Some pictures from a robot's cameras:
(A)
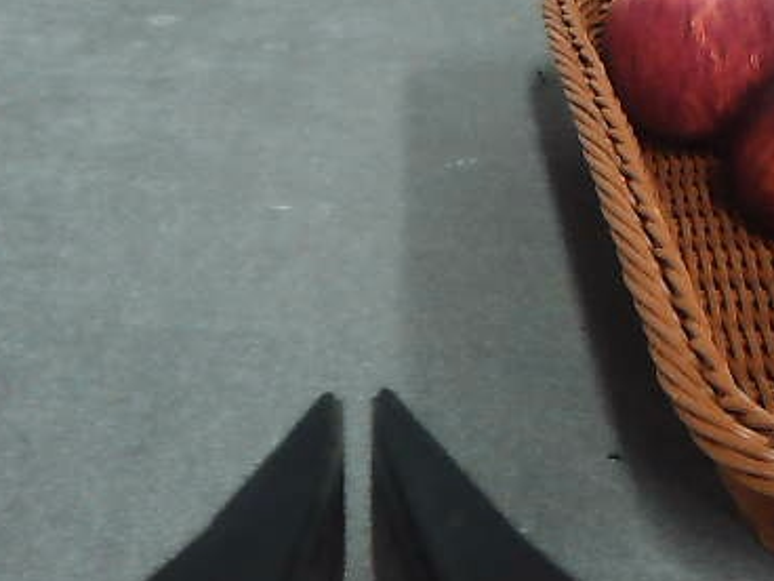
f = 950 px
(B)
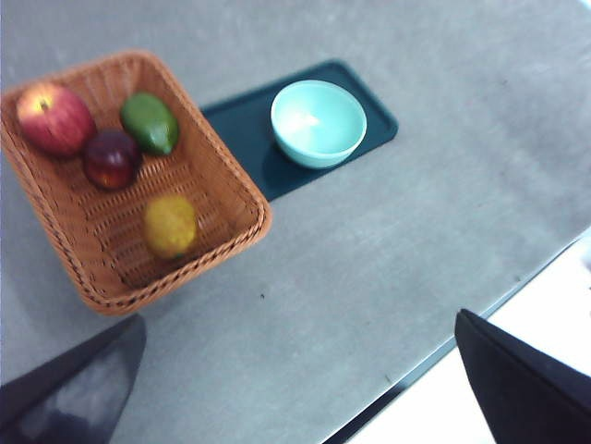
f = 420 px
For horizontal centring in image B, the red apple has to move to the right.
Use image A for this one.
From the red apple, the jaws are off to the left as seen in the photo.
